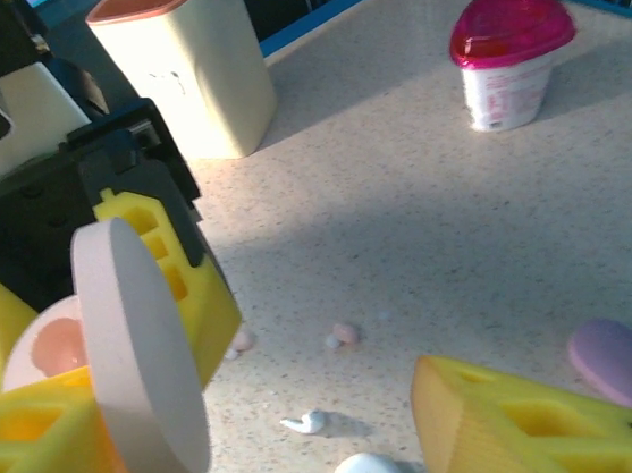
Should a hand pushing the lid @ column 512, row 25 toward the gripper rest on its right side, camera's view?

Yes.

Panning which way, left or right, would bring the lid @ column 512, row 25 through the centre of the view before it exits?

Right.

